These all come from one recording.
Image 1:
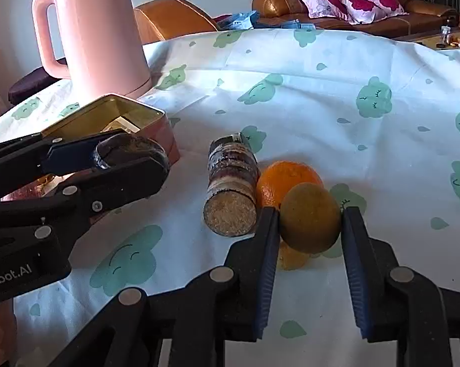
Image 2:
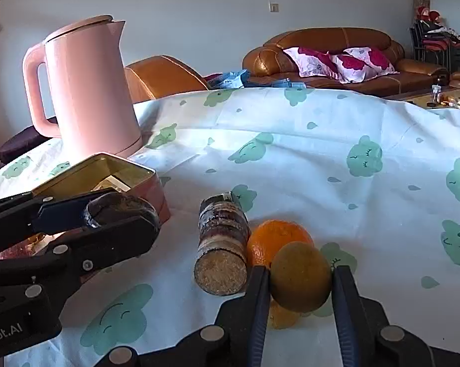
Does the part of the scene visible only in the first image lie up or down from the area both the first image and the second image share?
down
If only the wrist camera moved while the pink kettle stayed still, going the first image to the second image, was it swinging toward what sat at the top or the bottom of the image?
the top
